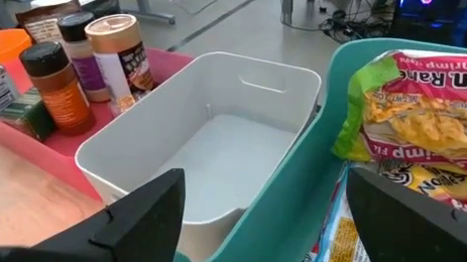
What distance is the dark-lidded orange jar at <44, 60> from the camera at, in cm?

About 34 centimetres

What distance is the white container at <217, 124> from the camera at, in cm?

About 39 centimetres

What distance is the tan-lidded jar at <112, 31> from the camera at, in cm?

About 35 centimetres

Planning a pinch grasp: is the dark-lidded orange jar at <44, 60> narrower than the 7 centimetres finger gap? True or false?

True

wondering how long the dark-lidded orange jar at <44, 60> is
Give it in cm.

About 11 centimetres

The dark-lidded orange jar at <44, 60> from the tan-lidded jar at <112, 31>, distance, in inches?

About 3 inches

